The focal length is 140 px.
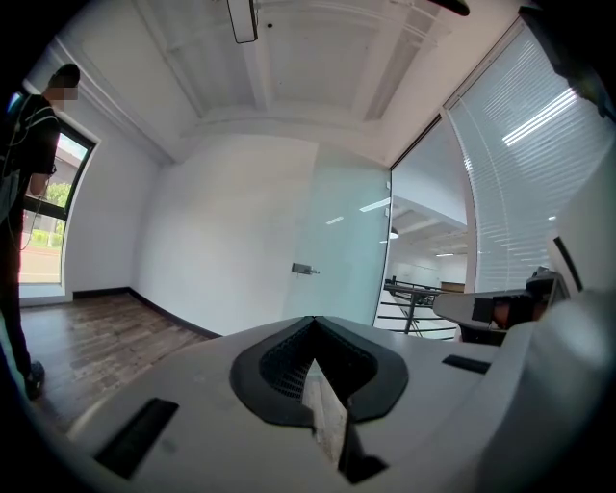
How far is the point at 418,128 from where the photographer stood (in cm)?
91.4

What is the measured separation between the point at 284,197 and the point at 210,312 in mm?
1473

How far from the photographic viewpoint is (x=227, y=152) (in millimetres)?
1499

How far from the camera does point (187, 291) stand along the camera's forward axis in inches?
51.36

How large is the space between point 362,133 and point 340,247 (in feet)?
5.903

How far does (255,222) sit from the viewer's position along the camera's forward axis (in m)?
1.426

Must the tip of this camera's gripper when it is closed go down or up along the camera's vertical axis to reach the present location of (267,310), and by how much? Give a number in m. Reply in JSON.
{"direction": "down", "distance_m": 0.602}

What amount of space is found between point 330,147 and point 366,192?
642 mm

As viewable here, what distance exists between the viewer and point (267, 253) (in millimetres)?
1399

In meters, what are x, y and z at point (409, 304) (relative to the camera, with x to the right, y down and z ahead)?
(1.289, 0.784, 1.600)

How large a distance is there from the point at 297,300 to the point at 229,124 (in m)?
2.637

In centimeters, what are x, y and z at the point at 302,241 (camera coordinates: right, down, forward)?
(-7.0, -3.2, 130.5)

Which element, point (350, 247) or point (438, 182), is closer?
point (350, 247)

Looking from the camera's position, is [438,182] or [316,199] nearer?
[316,199]

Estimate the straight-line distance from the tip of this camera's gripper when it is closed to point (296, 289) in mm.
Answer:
1199

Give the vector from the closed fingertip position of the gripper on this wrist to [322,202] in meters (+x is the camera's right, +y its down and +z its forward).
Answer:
(0.112, -0.458, 1.251)

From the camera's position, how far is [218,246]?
1379 mm

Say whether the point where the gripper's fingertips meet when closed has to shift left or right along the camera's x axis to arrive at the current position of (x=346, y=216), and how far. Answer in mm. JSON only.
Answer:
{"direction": "right", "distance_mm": 345}

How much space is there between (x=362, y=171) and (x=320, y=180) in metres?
0.496

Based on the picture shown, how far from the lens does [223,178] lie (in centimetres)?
146.0

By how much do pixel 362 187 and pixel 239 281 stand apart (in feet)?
5.232

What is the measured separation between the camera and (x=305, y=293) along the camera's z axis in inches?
49.39

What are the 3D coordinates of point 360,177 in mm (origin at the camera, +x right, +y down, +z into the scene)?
(534, -718, 1428)

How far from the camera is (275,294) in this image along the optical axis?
4.463 ft
